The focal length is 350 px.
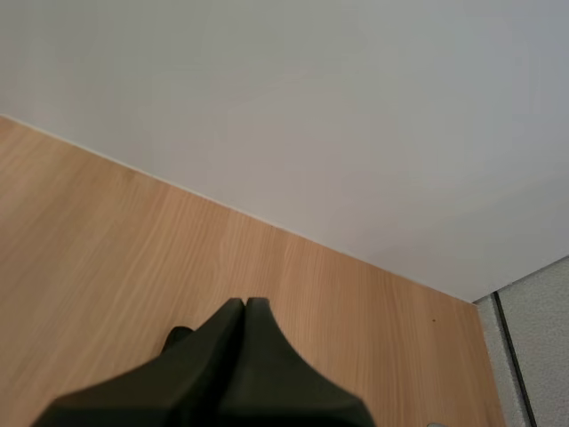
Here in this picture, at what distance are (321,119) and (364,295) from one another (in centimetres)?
25.3

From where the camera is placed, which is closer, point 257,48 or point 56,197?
point 257,48

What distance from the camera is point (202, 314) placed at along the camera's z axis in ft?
1.185

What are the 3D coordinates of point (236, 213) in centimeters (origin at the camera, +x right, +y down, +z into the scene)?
(-6.6, -0.5, 45.6)

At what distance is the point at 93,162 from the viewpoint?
410 millimetres

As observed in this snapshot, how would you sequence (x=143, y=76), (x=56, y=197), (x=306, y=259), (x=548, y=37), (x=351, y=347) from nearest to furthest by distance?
1. (x=548, y=37)
2. (x=143, y=76)
3. (x=56, y=197)
4. (x=351, y=347)
5. (x=306, y=259)

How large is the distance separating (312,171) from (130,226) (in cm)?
21.2

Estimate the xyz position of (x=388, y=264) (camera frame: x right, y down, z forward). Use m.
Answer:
(0.148, 0.069, 0.499)

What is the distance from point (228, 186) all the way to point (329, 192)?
0.402 feet

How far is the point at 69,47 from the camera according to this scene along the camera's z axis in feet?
1.016

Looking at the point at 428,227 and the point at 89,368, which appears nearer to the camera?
the point at 89,368

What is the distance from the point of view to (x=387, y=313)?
0.463 m

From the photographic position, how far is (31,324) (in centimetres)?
29.5

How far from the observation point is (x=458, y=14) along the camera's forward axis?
0.801 ft

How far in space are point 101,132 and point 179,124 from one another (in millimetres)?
102

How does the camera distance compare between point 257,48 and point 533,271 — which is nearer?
point 257,48

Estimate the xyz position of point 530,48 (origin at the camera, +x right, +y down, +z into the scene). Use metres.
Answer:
(0.182, -0.126, 0.256)

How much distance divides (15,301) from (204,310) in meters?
0.166

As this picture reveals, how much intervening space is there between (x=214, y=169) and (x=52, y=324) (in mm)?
219

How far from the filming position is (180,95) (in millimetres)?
330

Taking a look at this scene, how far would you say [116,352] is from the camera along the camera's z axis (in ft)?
1.012

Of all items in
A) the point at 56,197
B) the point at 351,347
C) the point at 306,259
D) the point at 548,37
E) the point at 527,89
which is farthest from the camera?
the point at 306,259

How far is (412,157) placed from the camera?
346 millimetres
